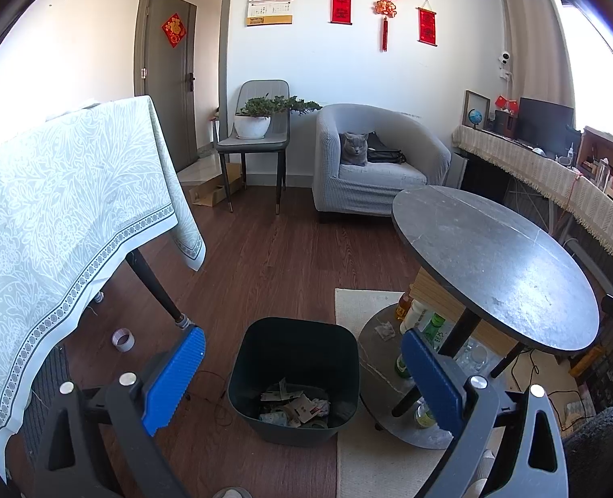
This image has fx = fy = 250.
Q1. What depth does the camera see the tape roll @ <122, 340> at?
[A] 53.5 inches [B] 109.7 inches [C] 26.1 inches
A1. C

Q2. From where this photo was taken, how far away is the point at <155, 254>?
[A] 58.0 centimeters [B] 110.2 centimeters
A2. B

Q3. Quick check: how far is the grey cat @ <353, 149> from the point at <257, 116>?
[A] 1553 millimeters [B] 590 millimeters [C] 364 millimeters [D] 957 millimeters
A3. B

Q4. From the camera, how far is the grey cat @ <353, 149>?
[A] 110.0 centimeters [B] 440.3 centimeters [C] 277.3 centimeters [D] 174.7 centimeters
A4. A

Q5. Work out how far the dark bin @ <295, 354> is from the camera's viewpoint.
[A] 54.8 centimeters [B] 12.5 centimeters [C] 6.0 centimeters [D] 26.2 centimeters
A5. A

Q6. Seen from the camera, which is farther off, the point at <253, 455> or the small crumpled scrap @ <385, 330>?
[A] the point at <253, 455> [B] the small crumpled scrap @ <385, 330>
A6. B

